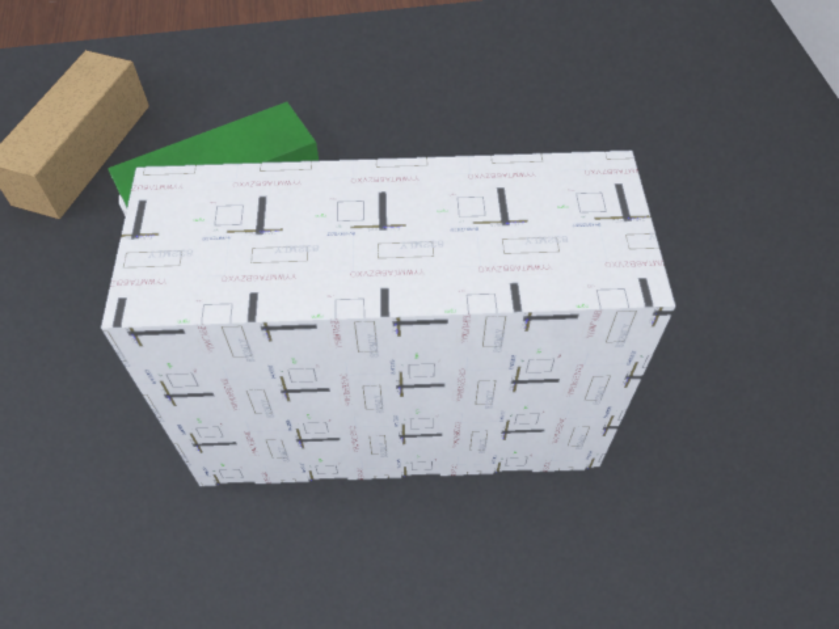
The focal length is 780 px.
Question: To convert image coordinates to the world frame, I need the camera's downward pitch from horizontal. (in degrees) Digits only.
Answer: 56

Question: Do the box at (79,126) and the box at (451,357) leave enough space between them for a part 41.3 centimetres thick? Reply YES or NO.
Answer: NO

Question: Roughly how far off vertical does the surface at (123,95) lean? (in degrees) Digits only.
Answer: 0

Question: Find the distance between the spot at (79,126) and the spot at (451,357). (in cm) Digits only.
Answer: 40.7

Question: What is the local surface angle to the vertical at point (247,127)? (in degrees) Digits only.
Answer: 90

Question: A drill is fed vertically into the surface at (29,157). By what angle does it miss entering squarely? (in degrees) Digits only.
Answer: 0

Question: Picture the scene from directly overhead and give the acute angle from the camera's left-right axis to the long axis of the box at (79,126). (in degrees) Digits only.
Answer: 71

